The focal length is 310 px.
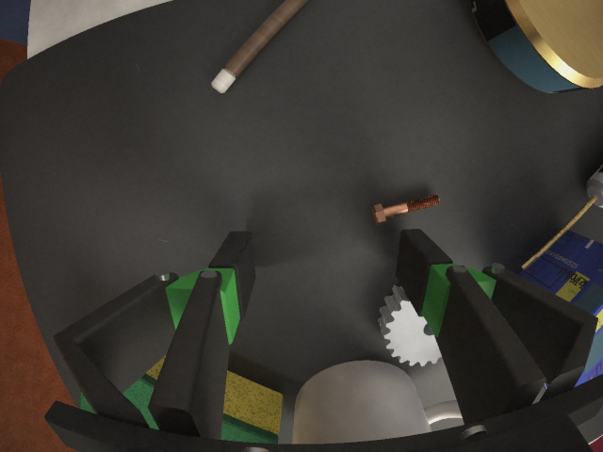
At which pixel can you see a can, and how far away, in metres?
(551, 40), 0.077 metres

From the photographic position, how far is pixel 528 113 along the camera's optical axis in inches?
4.60

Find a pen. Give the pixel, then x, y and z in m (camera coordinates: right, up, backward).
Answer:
[255, 43], at (-0.019, 0.075, -0.109)

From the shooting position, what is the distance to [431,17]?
109mm

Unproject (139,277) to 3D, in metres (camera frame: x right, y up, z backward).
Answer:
(-0.085, -0.027, -0.144)

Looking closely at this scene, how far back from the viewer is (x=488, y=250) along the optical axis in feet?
0.441

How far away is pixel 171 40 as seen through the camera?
0.115 metres

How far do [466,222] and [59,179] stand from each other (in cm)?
21.6

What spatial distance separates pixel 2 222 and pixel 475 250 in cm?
56.4

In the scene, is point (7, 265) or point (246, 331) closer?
point (246, 331)

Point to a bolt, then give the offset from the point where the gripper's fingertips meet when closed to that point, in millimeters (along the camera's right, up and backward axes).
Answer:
(402, 208), offset (32, 20, 2)

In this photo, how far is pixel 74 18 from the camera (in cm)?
11.2

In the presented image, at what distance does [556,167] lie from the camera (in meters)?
0.122

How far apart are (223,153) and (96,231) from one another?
0.085 m

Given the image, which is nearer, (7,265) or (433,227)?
(433,227)

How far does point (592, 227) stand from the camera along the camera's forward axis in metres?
0.129

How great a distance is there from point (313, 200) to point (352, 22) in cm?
8.2

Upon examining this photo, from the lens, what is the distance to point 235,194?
0.434 ft

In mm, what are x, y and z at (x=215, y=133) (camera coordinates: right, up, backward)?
(-38, 41, -126)

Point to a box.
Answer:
(597, 293)

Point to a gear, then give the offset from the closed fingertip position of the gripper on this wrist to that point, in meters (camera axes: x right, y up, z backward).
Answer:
(407,330), offset (0.038, -0.036, -0.002)
